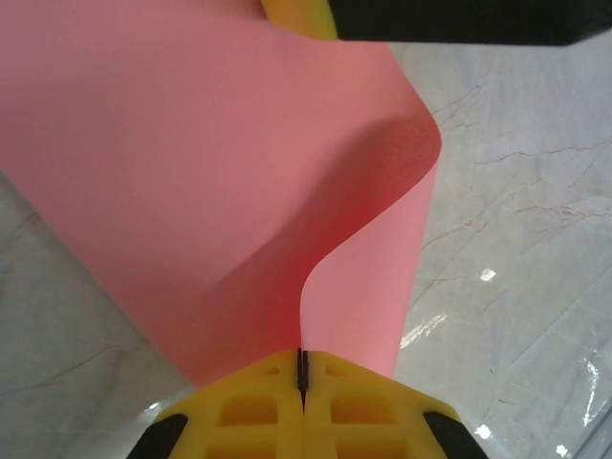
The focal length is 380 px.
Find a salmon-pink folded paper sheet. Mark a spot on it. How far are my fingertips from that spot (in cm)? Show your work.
Where the fingertips would meet: at (303, 372), depth: about 9.3 cm
Salmon-pink folded paper sheet: at (240, 191), depth: about 8.8 cm
Forward = object depth - fingertip depth = 8.8 - 9.3 = -0.5 cm
Right of the fingertips: about -1.5 cm
Down from the fingertips: about -4.4 cm
Distance = sqrt(forward^2 + right^2 + down^2) = sqrt((-0.5)^2 + (-1.5)^2 + (-4.4)^2) = 4.7 cm
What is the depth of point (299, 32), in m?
0.072
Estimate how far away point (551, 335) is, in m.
0.187
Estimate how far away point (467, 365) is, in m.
0.156
